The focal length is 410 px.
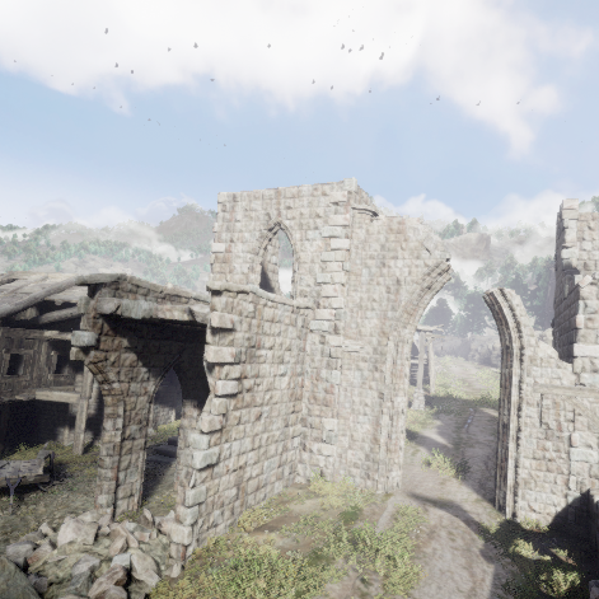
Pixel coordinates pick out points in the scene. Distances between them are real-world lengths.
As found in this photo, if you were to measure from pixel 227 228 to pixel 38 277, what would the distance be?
40.7 feet

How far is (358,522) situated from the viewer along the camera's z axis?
10891mm

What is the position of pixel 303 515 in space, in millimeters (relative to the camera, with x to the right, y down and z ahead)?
(131, 6228, 11347)

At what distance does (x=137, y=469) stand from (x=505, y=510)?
35.6 ft

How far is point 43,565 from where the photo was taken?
28.7ft

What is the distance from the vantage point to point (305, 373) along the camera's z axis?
14.3 m

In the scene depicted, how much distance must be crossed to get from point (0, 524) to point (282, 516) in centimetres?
779

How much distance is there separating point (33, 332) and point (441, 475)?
18.5 metres

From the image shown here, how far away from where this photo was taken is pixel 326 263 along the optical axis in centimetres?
1459

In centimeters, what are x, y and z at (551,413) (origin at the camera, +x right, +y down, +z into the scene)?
(733, 333, 1097)

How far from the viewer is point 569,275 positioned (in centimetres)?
1338

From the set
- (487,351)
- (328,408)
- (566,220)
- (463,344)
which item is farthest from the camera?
(463,344)

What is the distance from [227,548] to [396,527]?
4383 millimetres

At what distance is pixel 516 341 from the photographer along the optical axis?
11571mm

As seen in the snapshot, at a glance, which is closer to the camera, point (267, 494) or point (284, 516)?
point (284, 516)

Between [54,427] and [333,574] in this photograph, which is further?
[54,427]

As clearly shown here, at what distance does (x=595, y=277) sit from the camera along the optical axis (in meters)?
11.0

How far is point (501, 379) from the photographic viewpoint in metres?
11.9

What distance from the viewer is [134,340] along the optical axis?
11976 mm

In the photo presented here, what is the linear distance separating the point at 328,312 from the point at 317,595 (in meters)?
8.42

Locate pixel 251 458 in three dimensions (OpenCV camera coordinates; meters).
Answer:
(-1.34, 4.56, 11.53)

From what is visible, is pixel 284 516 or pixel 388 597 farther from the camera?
pixel 284 516

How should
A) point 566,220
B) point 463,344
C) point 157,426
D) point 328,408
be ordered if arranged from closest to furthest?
point 328,408 → point 566,220 → point 157,426 → point 463,344
